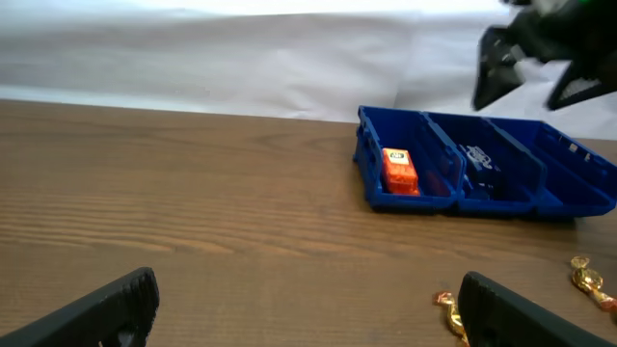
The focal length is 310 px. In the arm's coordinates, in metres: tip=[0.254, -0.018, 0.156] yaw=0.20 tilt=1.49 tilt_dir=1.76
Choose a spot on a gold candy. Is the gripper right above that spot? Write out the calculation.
Gold candy: pixel (588, 280)
Going straight down, the gripper lands: below the image
Error right in the image ≈ 0.294 m
Error up in the image ≈ 0.167 m
Image right, in the arm's axes = (cos(yaw), sin(yaw)) = (cos(0.20), sin(0.20)) = (0.980, 0.199)
Image up, in the arm's axes = (-sin(yaw), cos(yaw)) = (-0.199, 0.980)
Move = error right * image right + error up * image up = 0.294 * (0.980, 0.199) + 0.167 * (-0.199, 0.980) = (0.255, 0.222) m
Target = tip + move = (0.254, -0.018) + (0.255, 0.222) = (0.509, 0.204) m
Length of the move = sqrt(0.255^2 + 0.222^2) = 0.338 m
Lined up (within 0.02 m)? 0.338 >= 0.02, so no
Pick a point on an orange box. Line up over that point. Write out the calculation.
Orange box: pixel (399, 170)
Going straight down, the gripper lands: below the image
Error right in the image ≈ 0.117 m
Error up in the image ≈ 0.285 m
Image right, in the arm's axes = (cos(yaw), sin(yaw)) = (cos(0.20), sin(0.20)) = (0.980, 0.199)
Image up, in the arm's axes = (-sin(yaw), cos(yaw)) = (-0.199, 0.980)
Move = error right * image right + error up * image up = 0.117 * (0.980, 0.199) + 0.285 * (-0.199, 0.980) = (0.058, 0.303) m
Target = tip + move = (0.254, -0.018) + (0.058, 0.303) = (0.312, 0.285) m
Length of the move = sqrt(0.058^2 + 0.303^2) = 0.309 m
Lined up already (within 0.02 m)? 0.309 >= 0.02, so no
